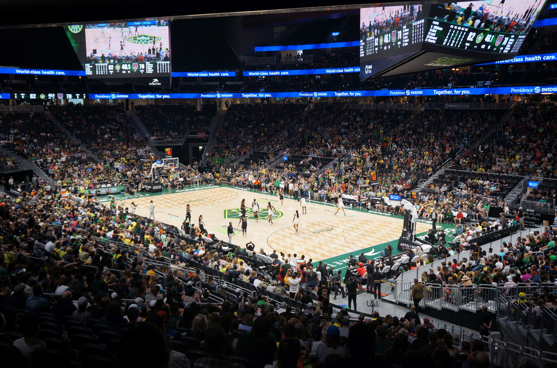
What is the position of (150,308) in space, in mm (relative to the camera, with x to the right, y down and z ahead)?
(-2345, 2268, 8117)

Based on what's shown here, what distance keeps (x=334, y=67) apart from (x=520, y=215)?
27708 millimetres

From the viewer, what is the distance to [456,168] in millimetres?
30406

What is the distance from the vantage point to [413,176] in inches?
1233

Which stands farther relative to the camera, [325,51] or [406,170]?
[325,51]

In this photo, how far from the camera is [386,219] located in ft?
87.6

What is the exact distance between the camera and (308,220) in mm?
26703

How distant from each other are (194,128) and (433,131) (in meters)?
26.6

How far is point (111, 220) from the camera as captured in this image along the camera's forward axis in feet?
71.2

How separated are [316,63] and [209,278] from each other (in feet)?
130

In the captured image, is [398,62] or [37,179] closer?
[398,62]

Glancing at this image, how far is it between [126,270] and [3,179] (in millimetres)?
27401

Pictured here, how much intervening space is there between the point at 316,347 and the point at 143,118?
47.8 metres

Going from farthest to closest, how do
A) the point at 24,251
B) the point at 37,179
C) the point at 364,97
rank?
the point at 364,97 > the point at 37,179 > the point at 24,251

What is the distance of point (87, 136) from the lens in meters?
43.5

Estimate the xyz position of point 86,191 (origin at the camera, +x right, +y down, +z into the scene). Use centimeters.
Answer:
(-1448, 60, 3344)

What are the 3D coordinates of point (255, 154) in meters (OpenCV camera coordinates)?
(-2.24, -2.86, 43.72)

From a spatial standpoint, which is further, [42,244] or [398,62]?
[398,62]

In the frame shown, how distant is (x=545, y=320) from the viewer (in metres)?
8.74

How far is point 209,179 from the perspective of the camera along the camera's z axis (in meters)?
40.4

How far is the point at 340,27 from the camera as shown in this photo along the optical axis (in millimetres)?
49469

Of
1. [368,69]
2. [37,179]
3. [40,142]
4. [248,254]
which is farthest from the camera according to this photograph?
[40,142]

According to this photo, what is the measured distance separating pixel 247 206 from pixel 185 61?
91.4ft
